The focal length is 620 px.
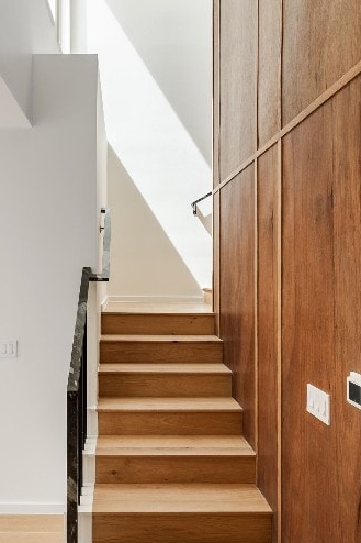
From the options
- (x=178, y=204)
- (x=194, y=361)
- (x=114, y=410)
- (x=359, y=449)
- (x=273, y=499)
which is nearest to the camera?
(x=359, y=449)

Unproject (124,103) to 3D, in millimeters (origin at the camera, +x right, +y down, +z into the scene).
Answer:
(-575, -1718, 6346)

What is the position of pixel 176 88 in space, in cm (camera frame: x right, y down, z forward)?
(-5, -188, 640)

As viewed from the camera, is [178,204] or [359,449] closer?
[359,449]

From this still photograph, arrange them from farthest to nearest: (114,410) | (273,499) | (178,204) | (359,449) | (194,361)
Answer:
(178,204) > (194,361) > (114,410) > (273,499) > (359,449)

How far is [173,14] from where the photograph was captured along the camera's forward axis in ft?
21.0

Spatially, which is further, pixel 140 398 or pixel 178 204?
pixel 178 204

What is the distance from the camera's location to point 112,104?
6343 mm

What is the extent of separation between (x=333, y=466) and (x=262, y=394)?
0.94m

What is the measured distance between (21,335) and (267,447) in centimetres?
166

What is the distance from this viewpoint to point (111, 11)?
20.9ft

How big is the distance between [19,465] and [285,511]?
71.2 inches

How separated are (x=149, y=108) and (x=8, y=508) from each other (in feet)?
13.5

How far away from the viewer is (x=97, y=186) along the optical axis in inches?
152

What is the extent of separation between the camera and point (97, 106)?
3.96 metres

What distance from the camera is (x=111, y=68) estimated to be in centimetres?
638

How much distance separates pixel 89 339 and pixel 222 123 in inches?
71.5

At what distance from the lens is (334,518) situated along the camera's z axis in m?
2.06

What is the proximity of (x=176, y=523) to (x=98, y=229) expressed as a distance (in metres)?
1.84

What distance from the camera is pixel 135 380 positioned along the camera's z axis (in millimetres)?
3736

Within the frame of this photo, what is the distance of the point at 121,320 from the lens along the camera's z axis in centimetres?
427

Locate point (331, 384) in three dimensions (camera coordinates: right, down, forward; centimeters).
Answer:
(49, 37, 208)

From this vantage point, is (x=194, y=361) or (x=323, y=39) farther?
(x=194, y=361)
